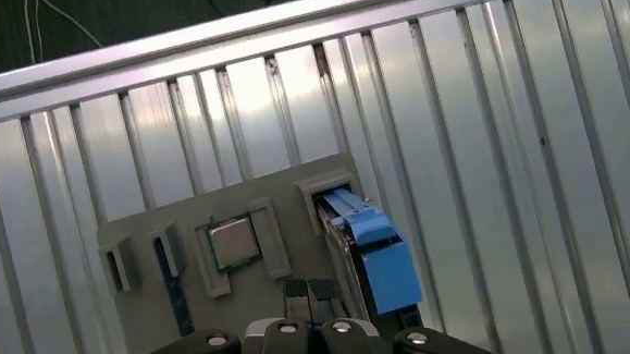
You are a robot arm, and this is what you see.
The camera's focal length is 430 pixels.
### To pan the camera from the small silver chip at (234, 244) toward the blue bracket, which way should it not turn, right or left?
left

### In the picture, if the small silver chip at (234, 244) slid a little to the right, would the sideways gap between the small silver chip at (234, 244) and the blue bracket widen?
no

